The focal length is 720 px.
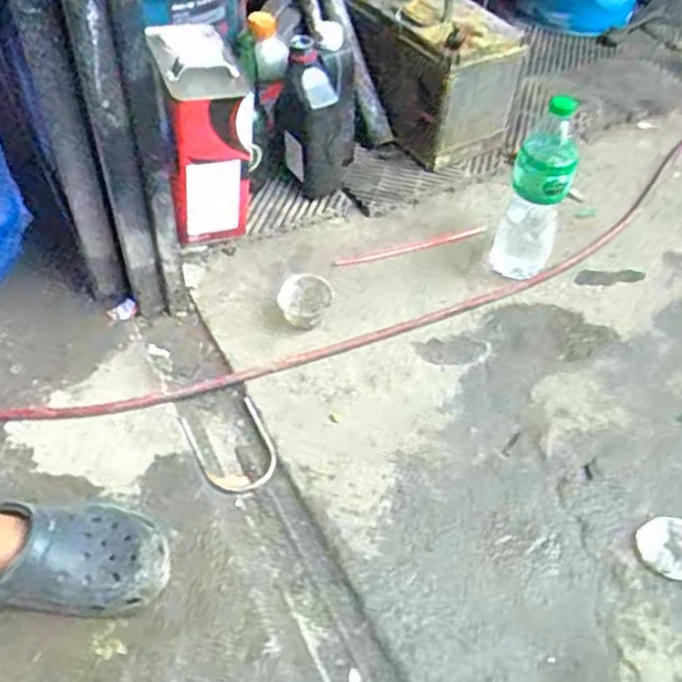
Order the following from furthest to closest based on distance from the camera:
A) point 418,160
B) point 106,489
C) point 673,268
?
1. point 418,160
2. point 673,268
3. point 106,489

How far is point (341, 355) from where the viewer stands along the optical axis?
0.937 metres

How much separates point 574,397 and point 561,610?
265mm

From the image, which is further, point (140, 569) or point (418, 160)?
point (418, 160)

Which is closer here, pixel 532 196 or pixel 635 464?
pixel 635 464

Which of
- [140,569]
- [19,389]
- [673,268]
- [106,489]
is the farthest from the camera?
[673,268]

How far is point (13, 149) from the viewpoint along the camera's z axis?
42.07 inches

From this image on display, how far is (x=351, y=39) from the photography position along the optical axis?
109.6cm

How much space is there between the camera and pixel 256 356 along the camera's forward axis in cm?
94.7

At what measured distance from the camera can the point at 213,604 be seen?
724 millimetres

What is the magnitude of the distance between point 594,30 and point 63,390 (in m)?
1.170

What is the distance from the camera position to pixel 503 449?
847 mm

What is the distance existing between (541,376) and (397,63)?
0.526 meters

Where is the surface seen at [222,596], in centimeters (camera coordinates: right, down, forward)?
(-12.1, 25.9, 73.0)

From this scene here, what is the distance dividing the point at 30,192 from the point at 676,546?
99.5 centimetres

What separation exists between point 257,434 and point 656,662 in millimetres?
480

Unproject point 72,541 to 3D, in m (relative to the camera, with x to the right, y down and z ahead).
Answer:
(-0.267, 0.199, 0.716)

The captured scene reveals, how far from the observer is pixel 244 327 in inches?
38.64

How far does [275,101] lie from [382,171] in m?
0.210

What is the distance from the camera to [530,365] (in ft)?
3.019

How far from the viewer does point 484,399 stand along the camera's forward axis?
889mm

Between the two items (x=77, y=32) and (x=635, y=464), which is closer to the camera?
(x=77, y=32)

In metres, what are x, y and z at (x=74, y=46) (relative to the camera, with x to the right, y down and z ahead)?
(-0.267, -0.295, 0.721)
